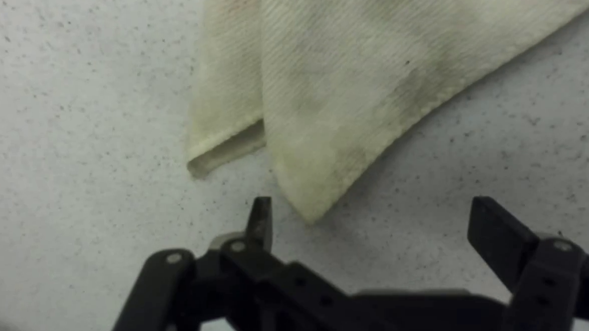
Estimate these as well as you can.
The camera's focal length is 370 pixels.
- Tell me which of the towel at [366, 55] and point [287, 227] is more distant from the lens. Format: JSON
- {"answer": "point [287, 227]"}
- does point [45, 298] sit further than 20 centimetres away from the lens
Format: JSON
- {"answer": true}
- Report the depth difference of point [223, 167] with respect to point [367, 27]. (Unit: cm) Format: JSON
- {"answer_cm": 5.3}
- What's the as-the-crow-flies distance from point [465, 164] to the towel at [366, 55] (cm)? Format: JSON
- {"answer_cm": 7.1}
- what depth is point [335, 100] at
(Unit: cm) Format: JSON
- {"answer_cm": 16.5}
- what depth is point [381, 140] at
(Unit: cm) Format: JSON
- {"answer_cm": 16.8}
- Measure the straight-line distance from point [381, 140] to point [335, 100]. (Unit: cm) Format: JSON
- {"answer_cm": 2.8}
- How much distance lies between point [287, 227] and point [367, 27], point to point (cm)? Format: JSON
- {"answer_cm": 11.9}
